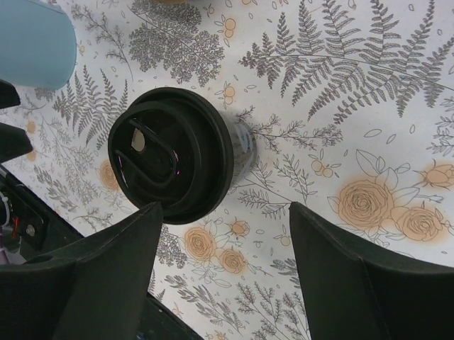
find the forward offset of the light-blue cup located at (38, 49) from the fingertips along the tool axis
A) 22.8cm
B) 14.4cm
A)
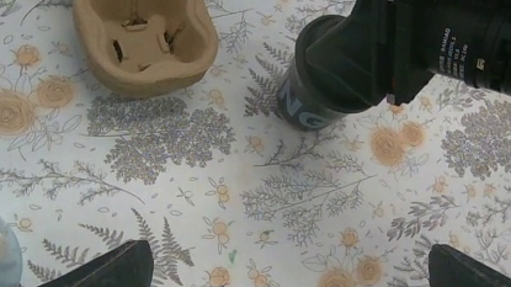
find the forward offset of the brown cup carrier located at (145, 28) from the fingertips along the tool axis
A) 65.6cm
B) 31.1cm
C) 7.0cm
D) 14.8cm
B)
